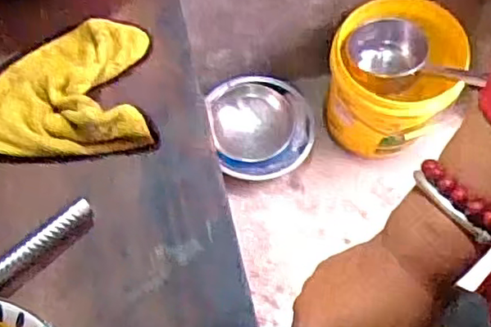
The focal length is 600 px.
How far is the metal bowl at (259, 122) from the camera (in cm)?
137.4
